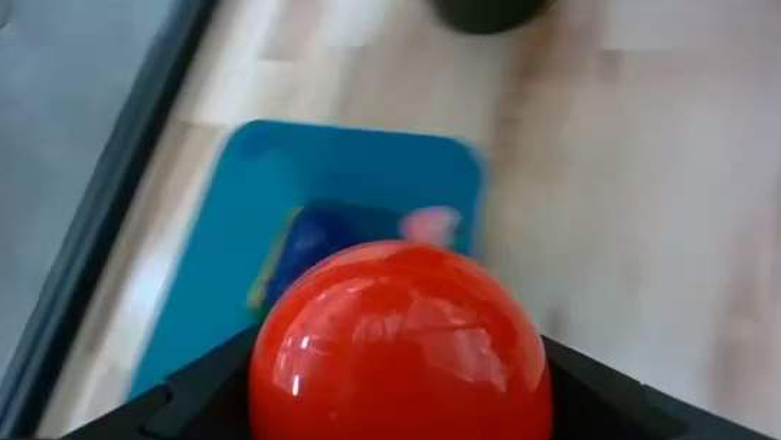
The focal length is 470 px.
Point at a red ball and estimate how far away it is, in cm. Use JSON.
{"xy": [399, 378], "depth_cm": 7.8}
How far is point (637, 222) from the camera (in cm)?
23.0
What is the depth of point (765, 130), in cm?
22.4
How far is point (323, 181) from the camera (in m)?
0.259
